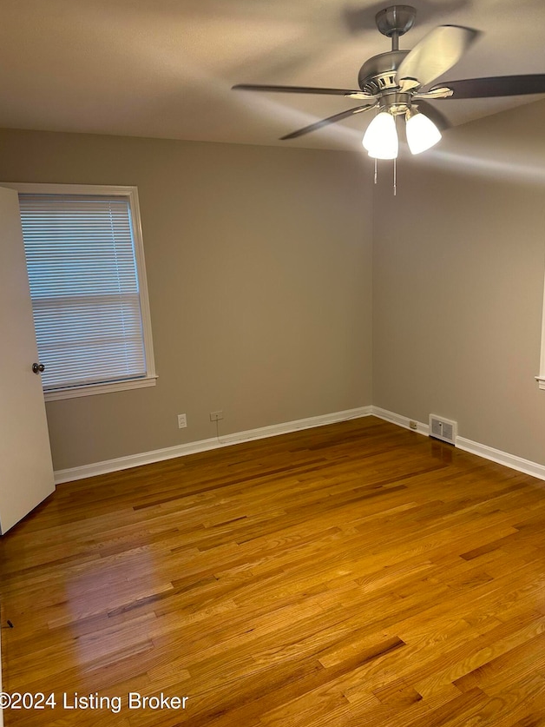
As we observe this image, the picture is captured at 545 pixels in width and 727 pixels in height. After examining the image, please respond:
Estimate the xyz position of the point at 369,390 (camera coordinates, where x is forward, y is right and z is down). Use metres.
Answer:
(4.93, 0.97, 0.27)

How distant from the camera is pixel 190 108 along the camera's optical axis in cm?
294

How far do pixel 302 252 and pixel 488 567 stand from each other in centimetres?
287

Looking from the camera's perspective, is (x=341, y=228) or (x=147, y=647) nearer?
(x=147, y=647)

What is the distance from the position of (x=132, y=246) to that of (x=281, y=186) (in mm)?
1373

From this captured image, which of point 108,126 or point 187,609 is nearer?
point 187,609

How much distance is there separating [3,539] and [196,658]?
1.61 metres

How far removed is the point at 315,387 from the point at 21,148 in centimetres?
299

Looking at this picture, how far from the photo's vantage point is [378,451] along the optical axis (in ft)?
13.2

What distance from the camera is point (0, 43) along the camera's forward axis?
2.02 meters

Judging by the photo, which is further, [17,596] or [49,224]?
[49,224]

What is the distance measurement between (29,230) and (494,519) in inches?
139

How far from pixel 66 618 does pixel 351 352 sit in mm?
3303

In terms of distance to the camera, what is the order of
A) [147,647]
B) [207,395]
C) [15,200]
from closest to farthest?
[147,647]
[15,200]
[207,395]

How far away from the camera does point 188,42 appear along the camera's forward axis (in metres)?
2.08

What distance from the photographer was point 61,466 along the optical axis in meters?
3.68

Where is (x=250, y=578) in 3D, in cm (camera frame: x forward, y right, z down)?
(246, -11, 107)

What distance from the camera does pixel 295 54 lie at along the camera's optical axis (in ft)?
7.37

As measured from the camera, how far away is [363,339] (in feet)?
15.7

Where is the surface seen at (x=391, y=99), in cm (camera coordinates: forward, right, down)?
(191, 46, -102)

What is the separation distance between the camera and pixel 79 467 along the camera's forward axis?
373 centimetres

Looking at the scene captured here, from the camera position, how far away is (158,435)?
4015 millimetres

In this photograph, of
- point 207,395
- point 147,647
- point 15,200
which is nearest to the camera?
point 147,647
